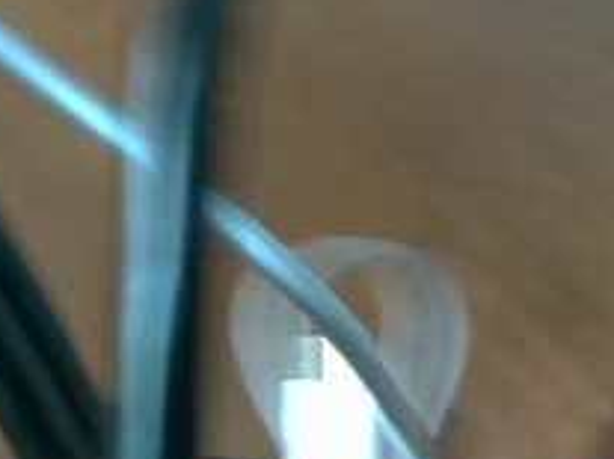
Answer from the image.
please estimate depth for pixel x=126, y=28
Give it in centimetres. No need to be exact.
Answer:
40
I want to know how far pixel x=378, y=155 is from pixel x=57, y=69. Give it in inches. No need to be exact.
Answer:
6
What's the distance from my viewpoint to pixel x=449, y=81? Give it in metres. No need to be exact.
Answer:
0.34
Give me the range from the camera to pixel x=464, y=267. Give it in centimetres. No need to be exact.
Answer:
29
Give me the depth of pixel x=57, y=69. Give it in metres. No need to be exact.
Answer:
0.40
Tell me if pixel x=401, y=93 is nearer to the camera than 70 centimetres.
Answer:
yes
